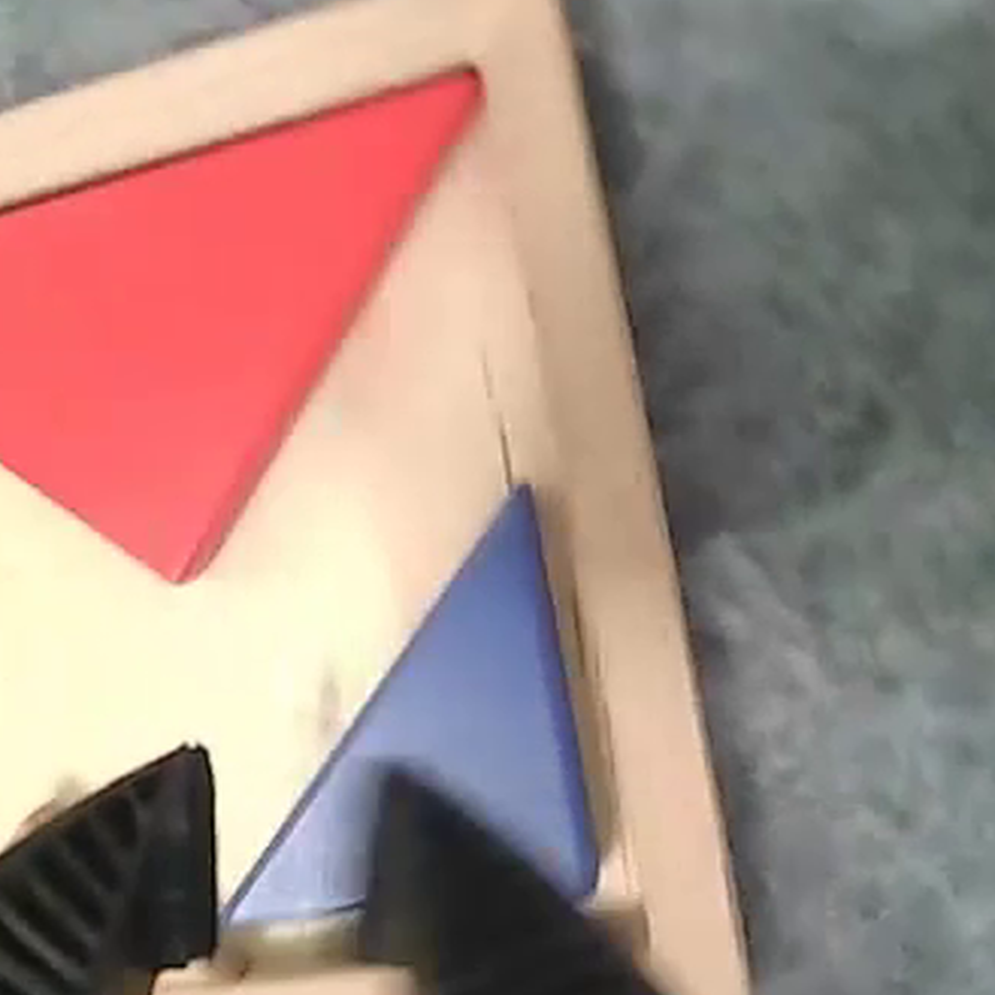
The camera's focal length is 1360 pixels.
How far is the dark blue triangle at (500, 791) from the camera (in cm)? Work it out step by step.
Real span ≈ 3.4 cm
Edges: (369, 700), (597, 858)
Span in the image = √((597 − 369)² + (858 − 700)²) = 277 px
Distance = focal length × real span / span in the image = 1360 × 3.4 / 277 = 16.7 cm
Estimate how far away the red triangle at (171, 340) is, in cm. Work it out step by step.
Real span ≈ 4.5 cm
Edges: (120, 175), (229, 524)
Span in the image = √((229 − 120)² + (524 − 175)²) = 366 px
Distance = focal length × real span / span in the image = 1360 × 4.5 / 366 = 16.7 cm
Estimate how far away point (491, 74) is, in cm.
15.4
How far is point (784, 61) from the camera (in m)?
0.152
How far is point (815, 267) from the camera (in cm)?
15.4
